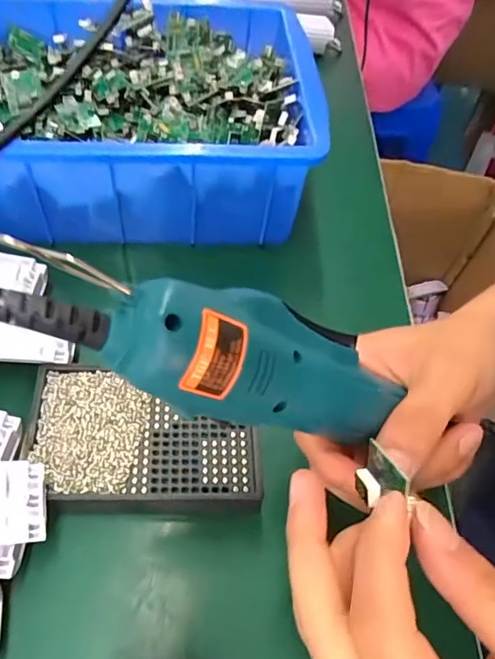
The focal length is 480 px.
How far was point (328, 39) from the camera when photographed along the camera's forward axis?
0.593 m

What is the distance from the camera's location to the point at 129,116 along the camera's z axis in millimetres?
443

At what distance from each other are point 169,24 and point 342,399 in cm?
37.5

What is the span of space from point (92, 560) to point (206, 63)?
14.99 inches

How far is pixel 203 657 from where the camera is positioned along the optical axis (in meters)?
0.226

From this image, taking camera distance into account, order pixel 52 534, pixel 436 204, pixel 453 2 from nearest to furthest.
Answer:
pixel 52 534 < pixel 453 2 < pixel 436 204

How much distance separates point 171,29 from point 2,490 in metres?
0.380

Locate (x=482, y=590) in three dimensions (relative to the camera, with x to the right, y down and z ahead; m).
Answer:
(0.075, 0.084, 0.147)

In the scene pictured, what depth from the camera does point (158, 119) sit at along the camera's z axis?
0.414 meters

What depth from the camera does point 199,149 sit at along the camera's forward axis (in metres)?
0.340

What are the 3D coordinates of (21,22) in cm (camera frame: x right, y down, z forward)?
(-19.0, -24.9, 44.3)

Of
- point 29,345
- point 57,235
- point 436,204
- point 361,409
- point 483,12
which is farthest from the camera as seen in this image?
point 483,12

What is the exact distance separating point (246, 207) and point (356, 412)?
0.753ft

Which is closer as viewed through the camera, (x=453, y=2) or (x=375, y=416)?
(x=375, y=416)

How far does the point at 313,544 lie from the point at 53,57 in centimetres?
44.8

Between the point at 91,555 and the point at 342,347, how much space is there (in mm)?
185

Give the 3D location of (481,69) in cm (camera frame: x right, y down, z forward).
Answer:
(63.4, -69.2, 152.8)

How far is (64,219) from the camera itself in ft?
1.214

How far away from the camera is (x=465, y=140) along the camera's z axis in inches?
70.28

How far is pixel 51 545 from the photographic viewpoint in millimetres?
254

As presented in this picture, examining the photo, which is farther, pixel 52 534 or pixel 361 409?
pixel 52 534

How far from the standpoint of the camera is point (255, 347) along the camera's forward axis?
0.527 ft

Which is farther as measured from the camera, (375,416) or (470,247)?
(470,247)
